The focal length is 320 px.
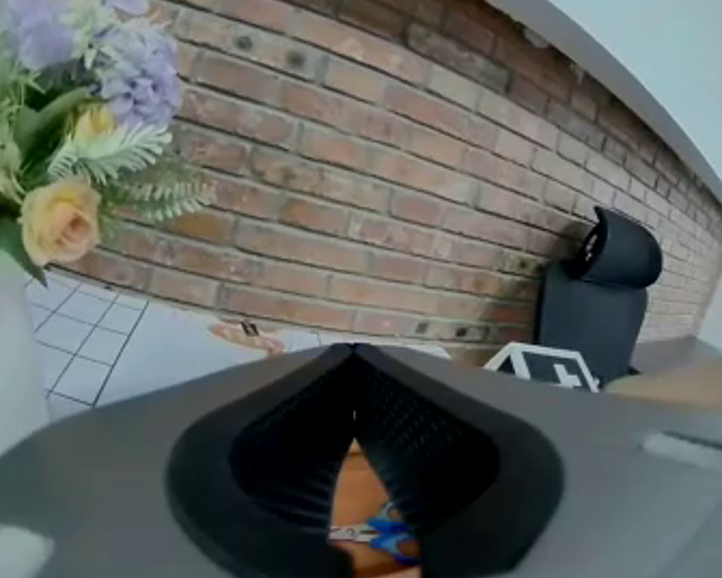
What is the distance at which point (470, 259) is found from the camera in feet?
2.178

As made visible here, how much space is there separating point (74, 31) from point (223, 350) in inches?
17.73

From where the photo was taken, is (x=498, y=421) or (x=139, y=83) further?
(x=139, y=83)

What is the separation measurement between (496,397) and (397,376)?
0.088ft

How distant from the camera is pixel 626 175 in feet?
2.423

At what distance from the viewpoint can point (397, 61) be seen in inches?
17.49

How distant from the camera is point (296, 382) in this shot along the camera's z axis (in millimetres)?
92

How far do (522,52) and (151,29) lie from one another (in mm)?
670

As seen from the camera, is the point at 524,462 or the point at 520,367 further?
the point at 520,367

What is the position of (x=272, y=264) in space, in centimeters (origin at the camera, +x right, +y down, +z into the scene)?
(-14.8, -3.8, 54.1)

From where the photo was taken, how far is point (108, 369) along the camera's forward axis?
0.352 meters

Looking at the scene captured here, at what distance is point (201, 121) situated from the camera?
406mm

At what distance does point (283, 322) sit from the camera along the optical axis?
1.956ft

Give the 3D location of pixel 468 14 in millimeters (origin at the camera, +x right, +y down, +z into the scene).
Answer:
(208, -482, 433)

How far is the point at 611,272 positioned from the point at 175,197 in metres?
0.829

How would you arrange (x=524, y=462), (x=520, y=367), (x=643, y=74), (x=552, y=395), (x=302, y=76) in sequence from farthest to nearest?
1. (x=643, y=74)
2. (x=302, y=76)
3. (x=520, y=367)
4. (x=552, y=395)
5. (x=524, y=462)

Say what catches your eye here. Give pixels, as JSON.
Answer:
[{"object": "box", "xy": [358, 497]}, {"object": "scissors", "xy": [384, 533]}]

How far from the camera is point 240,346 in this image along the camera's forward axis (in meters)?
0.508
